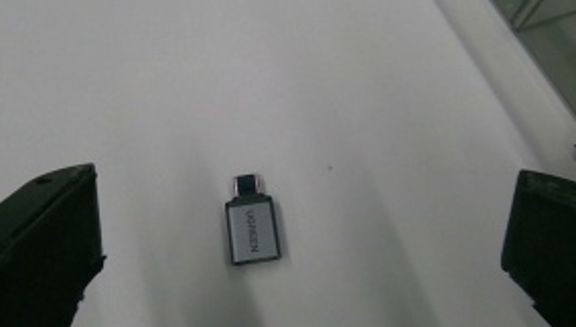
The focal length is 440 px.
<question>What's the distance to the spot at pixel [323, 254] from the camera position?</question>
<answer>about 13.2 centimeters</answer>
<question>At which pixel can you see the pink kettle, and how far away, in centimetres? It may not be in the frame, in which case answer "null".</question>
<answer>null</answer>
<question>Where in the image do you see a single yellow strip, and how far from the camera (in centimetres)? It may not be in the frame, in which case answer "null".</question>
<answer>null</answer>
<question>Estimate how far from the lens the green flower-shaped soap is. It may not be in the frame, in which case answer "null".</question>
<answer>null</answer>
